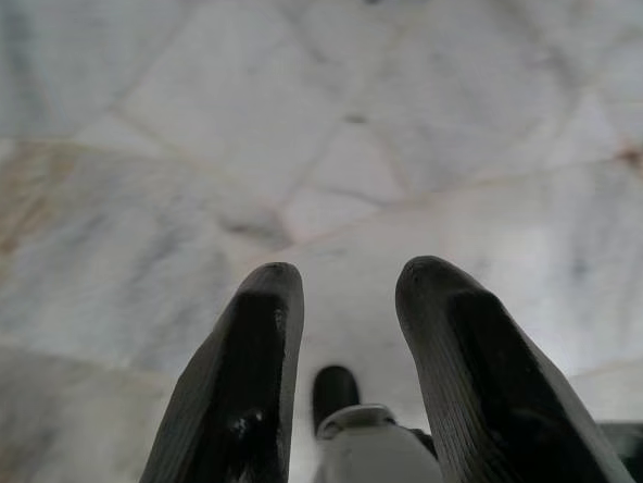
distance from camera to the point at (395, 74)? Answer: 785 mm
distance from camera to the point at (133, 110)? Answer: 778 mm
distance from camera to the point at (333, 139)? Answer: 746 mm
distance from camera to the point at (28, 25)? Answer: 809 mm
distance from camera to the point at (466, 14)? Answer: 814 mm
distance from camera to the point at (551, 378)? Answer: 64 mm
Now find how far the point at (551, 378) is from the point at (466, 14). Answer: 901 mm
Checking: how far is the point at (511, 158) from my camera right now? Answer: 766 mm
